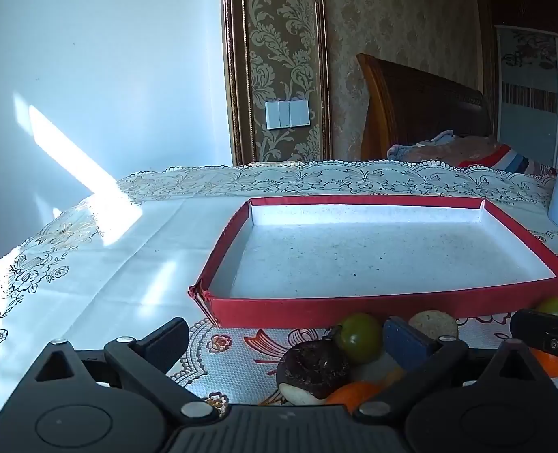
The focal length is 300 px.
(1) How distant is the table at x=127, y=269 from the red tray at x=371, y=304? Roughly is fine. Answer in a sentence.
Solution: Measured in 3D, the distance from the red tray at x=371, y=304 to the table at x=127, y=269 is 0.25 m.
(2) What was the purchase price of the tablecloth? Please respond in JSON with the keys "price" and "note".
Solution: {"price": null, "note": "The price cannot be determined from the photo."}
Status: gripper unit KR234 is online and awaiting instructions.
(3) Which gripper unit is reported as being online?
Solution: Unit KR234
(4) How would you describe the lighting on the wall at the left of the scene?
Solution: A bright streak of direct light falls across the pale wall.
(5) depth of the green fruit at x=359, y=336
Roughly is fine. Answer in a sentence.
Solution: The green fruit at x=359, y=336 is at a depth of 0.17 m.
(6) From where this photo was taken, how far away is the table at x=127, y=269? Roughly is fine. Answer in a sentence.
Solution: From the viewpoint of this photo, the table at x=127, y=269 is 0.29 m away.
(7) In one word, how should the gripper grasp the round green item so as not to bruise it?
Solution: Gently
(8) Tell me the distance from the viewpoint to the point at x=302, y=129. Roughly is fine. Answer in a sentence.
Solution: The point at x=302, y=129 is at a depth of 1.01 m.
